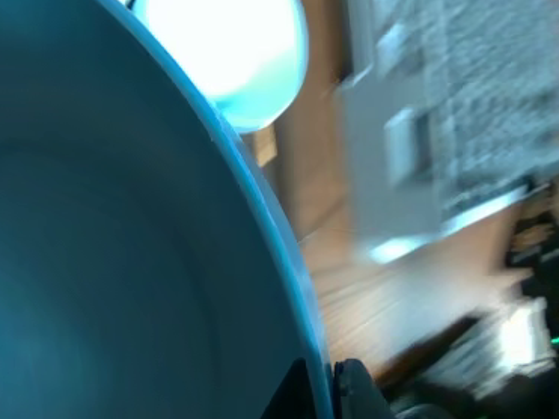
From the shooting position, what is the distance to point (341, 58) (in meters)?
0.452

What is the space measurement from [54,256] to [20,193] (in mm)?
19

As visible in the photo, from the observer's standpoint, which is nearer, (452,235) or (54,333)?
(54,333)

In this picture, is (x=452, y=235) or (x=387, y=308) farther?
(x=452, y=235)

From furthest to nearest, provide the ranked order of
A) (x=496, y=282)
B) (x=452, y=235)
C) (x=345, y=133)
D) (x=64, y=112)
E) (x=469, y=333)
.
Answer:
(x=496, y=282), (x=452, y=235), (x=469, y=333), (x=345, y=133), (x=64, y=112)

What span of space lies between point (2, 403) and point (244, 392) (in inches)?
2.86

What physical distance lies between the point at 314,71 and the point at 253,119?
11.8 centimetres

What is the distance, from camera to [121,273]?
0.128 metres

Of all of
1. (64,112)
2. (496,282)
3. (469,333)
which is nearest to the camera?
(64,112)

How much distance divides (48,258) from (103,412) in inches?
1.69

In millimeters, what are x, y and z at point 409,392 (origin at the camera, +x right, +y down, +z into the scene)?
(138, 194, 506)

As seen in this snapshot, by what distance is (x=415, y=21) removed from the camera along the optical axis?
39.7cm

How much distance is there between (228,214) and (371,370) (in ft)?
1.455

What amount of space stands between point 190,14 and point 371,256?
0.919ft

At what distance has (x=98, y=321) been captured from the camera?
0.131 metres

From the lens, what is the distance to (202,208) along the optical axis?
0.112 m

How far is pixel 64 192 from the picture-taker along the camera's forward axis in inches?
5.10

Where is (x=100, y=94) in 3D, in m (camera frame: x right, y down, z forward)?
(-0.039, -0.025, 0.111)

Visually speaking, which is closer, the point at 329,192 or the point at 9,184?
the point at 9,184

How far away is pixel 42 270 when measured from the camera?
135 mm

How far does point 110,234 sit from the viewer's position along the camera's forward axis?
12.7 cm

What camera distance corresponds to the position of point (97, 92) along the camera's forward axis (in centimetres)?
11.0

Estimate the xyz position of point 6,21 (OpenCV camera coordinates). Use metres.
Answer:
(-0.058, -0.040, 0.109)
